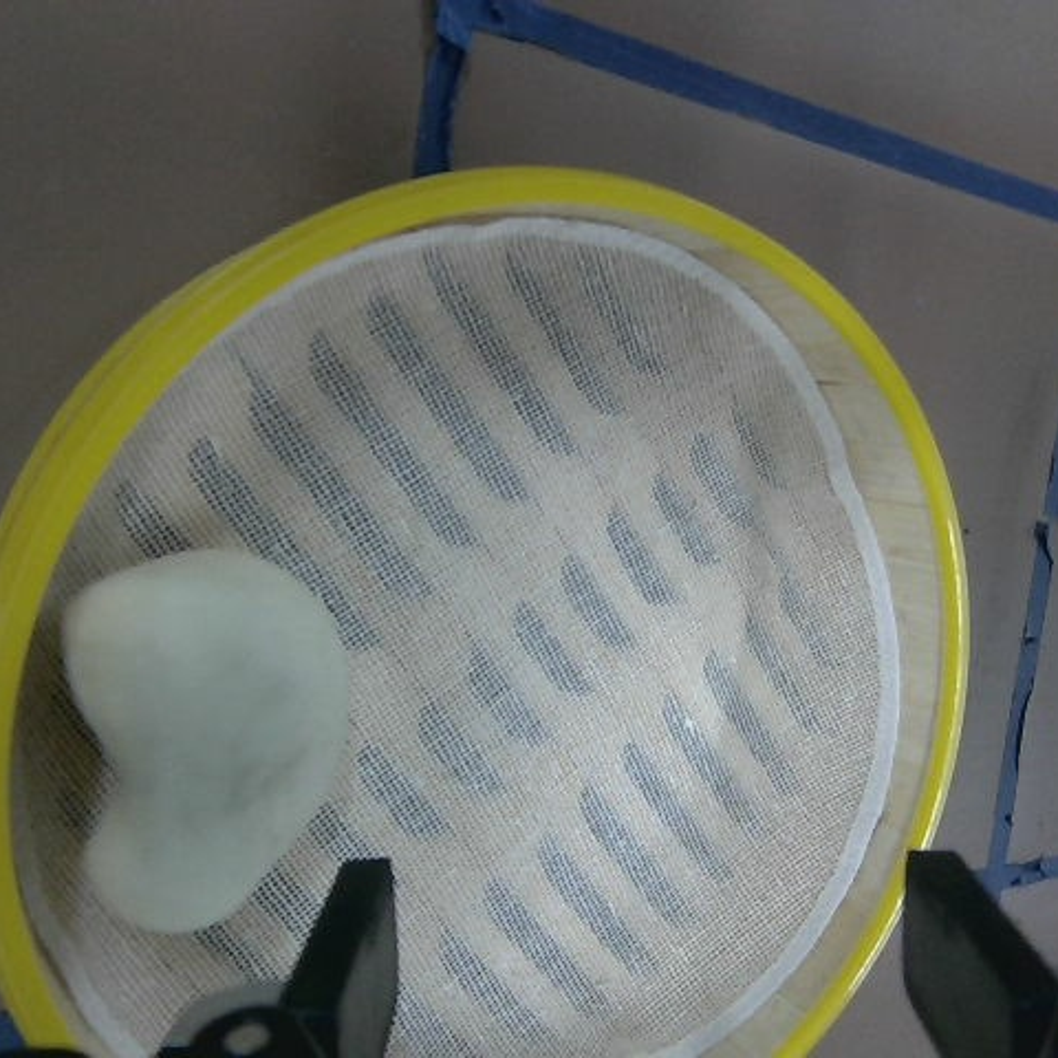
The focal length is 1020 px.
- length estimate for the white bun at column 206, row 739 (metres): 0.075
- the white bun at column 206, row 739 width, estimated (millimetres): 47
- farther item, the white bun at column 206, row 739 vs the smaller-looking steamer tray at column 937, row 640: smaller-looking steamer tray
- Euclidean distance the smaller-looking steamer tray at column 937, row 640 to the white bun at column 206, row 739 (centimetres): 17.9
